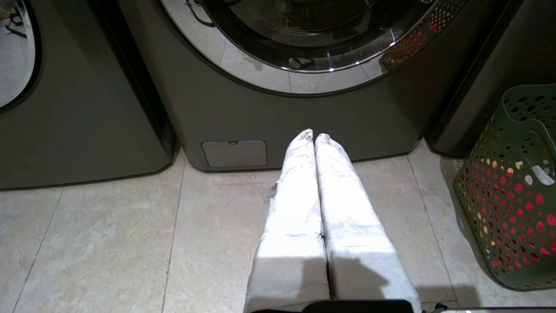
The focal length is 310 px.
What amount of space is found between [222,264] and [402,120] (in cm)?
56.8

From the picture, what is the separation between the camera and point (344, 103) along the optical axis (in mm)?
704

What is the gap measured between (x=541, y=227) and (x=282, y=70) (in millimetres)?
543

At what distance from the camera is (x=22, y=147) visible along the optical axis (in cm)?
74.1

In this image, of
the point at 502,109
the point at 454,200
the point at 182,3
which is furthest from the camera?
the point at 454,200

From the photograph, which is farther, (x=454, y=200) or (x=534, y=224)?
(x=454, y=200)

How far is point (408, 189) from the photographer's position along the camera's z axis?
855mm

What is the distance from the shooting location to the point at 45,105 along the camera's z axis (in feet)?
2.137

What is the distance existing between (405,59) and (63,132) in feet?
2.494

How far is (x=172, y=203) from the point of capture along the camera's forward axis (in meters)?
0.845

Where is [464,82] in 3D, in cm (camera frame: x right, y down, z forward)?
(44.4, -17.8, 73.2)

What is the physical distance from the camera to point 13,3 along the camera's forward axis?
486mm

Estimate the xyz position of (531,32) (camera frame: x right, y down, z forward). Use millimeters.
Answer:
(489, -238, 589)

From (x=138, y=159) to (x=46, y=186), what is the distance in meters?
0.303

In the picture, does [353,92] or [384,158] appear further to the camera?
[384,158]

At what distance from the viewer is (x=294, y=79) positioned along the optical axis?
2.030 feet

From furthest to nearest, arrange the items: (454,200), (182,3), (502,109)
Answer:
(454,200)
(502,109)
(182,3)

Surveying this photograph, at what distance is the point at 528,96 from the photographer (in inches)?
26.41

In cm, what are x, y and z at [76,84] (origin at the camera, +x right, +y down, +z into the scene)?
(-39.6, -14.2, 62.1)

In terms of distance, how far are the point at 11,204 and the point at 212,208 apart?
0.563 m

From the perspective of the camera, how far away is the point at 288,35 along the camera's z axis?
56.6cm

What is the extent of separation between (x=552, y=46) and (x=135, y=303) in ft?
3.371

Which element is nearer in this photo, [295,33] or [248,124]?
[295,33]
